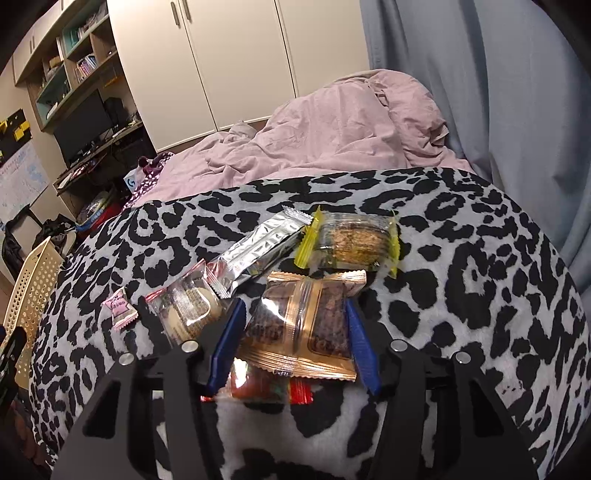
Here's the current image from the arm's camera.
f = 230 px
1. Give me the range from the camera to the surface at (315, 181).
Roughly 24.1 cm.
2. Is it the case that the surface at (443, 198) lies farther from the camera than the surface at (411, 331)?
yes
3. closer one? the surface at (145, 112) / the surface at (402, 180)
Looks like the surface at (402, 180).
